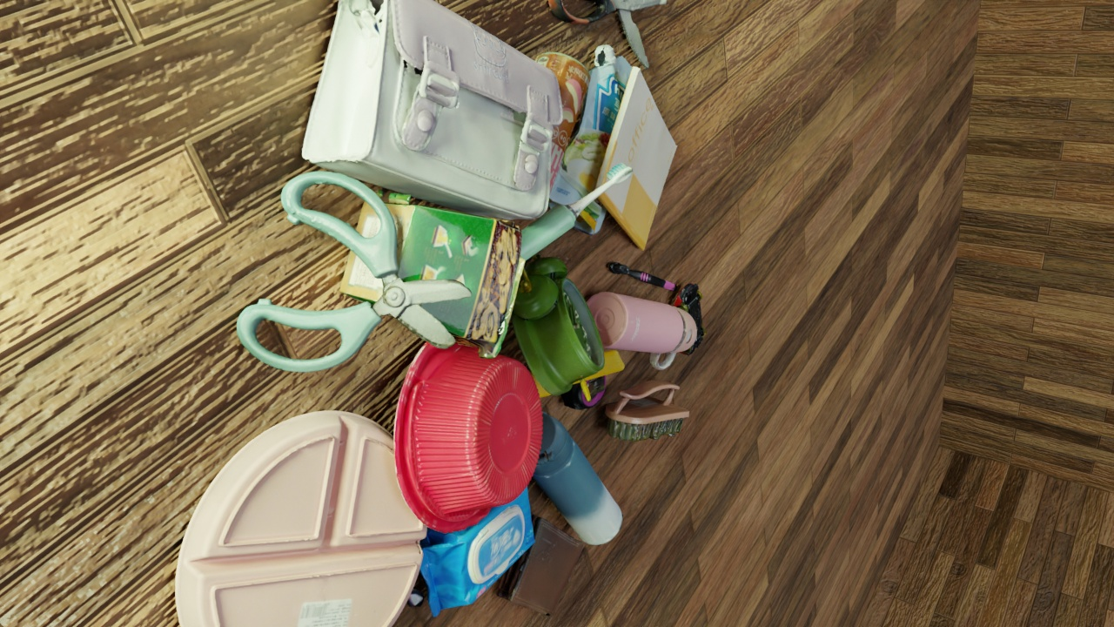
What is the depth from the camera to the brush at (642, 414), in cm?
104.2
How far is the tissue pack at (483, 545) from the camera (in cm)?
82.2
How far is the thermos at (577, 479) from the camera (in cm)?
92.9
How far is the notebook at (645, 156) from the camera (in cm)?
92.0
